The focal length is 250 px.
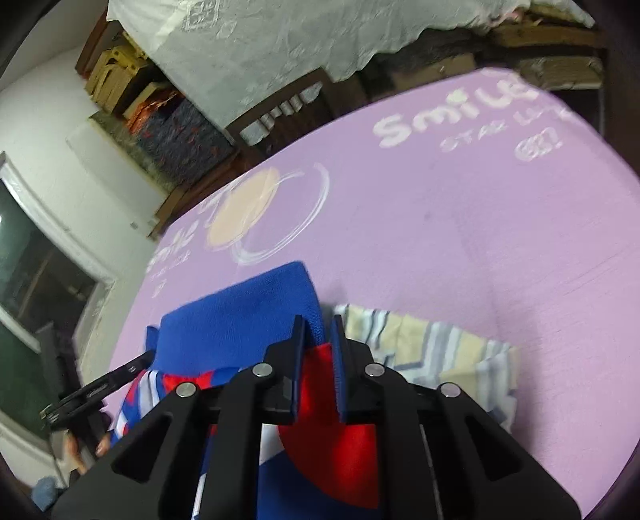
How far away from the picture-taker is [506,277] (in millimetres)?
114

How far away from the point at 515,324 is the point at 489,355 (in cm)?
2.4

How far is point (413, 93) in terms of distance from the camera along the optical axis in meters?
0.293

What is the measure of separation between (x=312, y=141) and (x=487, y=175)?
0.281 meters

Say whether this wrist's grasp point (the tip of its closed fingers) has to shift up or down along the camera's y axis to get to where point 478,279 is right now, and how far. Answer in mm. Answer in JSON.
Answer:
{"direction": "up", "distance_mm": 26}

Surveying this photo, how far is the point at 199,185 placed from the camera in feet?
3.919

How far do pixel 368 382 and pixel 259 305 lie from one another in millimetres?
106

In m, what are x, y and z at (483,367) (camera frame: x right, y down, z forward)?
(0.080, 0.051, 0.091)

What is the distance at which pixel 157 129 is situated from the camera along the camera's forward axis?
0.998 meters

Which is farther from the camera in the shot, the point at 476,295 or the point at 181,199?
the point at 181,199

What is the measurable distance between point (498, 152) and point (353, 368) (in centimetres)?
22.3

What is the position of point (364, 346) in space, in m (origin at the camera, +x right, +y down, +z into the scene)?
(0.019, 0.035, 0.095)

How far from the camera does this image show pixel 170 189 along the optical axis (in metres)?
1.282

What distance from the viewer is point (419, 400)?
2.62 inches

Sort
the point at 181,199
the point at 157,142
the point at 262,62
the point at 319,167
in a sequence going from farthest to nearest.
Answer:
the point at 181,199, the point at 157,142, the point at 262,62, the point at 319,167

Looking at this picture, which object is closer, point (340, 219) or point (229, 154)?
point (340, 219)

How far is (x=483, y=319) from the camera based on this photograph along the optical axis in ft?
0.361

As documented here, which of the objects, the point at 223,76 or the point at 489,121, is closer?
the point at 489,121

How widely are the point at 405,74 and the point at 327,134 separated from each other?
0.661 metres

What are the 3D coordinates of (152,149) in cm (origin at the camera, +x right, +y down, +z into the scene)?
(-97.8, -66.7, 109.6)

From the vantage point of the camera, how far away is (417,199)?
190 mm

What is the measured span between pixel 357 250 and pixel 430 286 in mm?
70

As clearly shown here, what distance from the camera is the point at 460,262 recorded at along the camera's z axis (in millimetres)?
138

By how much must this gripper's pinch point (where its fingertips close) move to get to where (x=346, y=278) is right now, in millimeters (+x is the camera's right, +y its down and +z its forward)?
(20, -24, 54)

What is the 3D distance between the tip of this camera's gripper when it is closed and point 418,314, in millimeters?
59

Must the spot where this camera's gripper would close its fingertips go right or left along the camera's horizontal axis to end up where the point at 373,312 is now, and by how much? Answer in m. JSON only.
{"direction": "right", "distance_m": 0.033}

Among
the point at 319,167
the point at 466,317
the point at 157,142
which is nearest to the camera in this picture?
the point at 466,317
